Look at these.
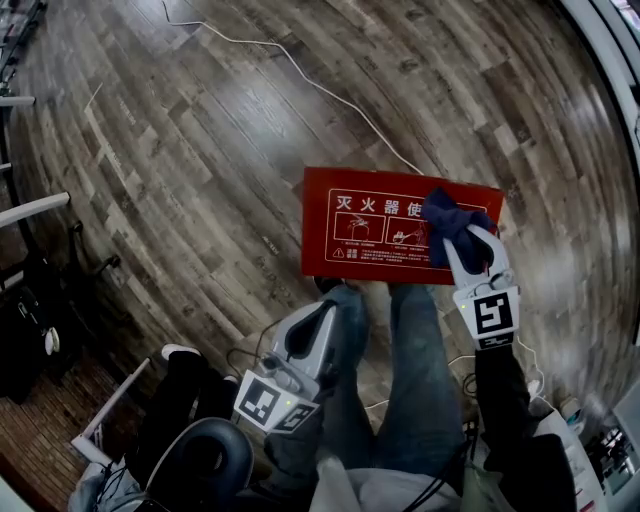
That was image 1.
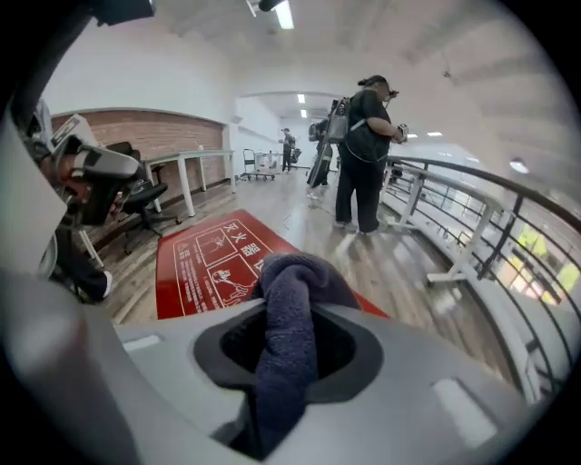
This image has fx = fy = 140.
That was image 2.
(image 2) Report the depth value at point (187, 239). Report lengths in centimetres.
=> 20.6 cm
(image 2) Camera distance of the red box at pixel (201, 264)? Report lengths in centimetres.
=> 16.2 cm
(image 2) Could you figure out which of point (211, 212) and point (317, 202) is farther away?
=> point (317, 202)
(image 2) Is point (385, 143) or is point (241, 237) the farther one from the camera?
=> point (385, 143)
